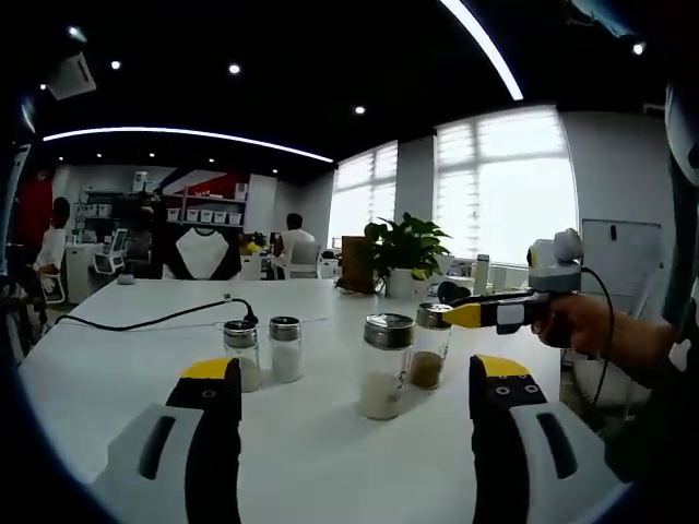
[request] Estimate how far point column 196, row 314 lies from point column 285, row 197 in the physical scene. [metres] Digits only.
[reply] 5.19
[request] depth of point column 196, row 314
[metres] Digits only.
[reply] 0.46
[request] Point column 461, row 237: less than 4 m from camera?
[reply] Yep.
